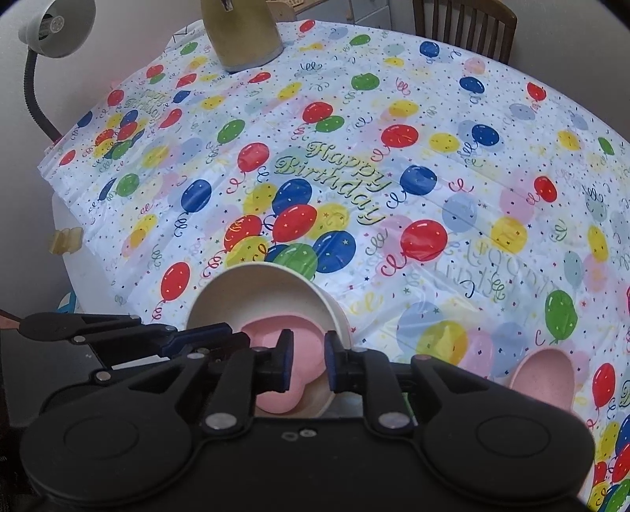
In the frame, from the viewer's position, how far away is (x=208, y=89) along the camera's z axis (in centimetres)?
47.5

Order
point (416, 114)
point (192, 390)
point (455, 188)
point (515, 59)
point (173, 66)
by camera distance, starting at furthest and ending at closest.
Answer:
point (515, 59)
point (173, 66)
point (416, 114)
point (455, 188)
point (192, 390)

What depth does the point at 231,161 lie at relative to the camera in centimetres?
35.8

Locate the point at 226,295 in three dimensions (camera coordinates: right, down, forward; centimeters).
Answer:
(-5.3, 1.8, 18.4)

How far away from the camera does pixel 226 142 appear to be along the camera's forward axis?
39.8 cm

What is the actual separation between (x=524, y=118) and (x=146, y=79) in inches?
30.60

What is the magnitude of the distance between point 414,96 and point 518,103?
7.08 inches

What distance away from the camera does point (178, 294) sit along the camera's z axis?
312mm

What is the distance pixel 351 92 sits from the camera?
385mm

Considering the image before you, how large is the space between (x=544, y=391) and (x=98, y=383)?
28.1cm

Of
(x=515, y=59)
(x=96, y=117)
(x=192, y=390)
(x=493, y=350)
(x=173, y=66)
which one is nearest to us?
(x=192, y=390)

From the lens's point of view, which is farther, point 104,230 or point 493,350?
point 104,230

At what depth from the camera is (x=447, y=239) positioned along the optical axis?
0.880 ft

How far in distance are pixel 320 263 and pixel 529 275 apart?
216 mm

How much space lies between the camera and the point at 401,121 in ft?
1.12

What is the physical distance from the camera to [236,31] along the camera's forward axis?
0.41 metres

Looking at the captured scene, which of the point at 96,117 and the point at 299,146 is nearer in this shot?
the point at 299,146

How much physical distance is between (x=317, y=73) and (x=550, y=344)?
20.17 inches

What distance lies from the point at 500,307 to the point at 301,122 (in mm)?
340

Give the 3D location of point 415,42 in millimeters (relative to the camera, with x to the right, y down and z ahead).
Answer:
(205, -436, 415)

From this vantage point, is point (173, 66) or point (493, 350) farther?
point (173, 66)

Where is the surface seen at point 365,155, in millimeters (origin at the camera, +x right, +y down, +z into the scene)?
(67, -134, 328)

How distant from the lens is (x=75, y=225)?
42.5 centimetres
